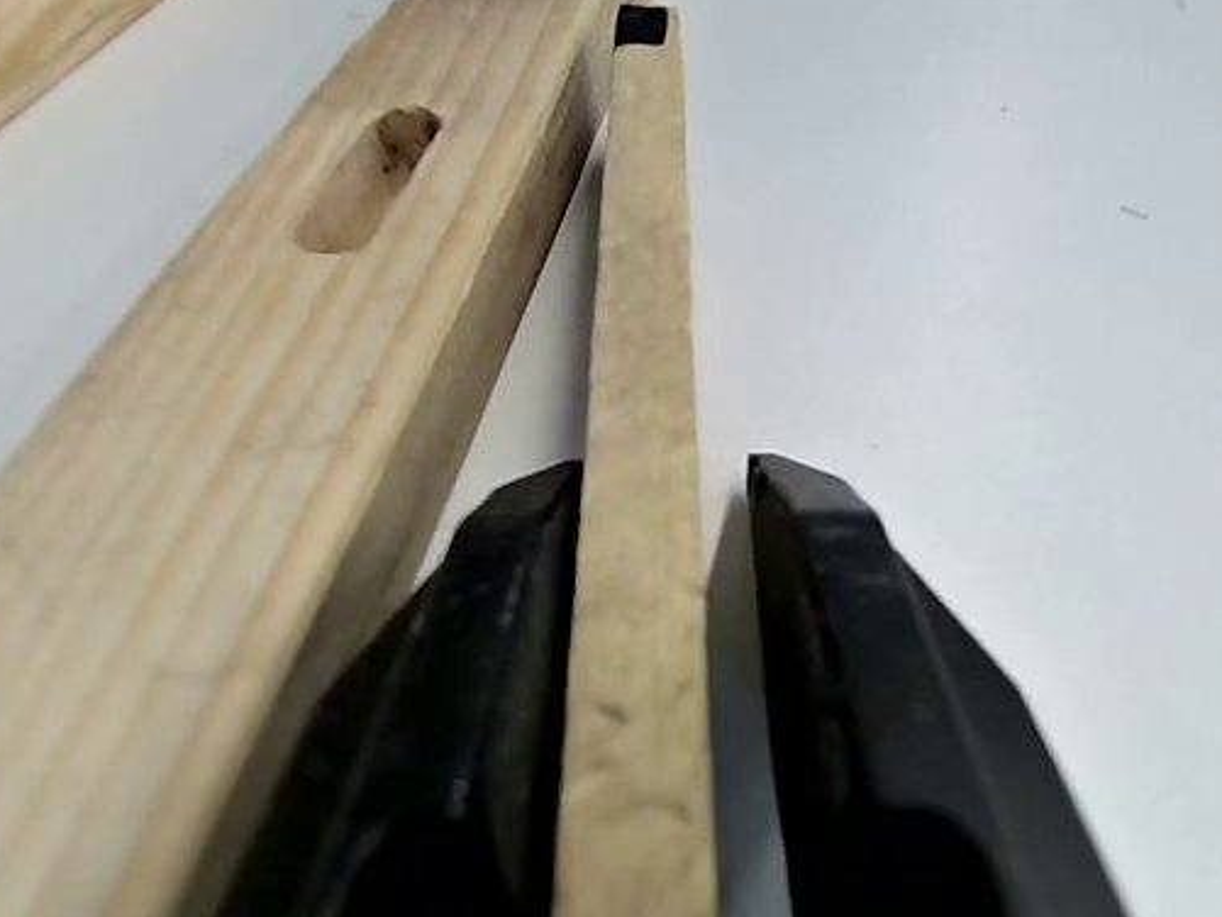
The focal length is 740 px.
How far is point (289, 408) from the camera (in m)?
0.084
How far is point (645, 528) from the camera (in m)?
0.075
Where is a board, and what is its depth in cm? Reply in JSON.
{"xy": [210, 520], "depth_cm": 7.6}
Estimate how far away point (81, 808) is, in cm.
6.1
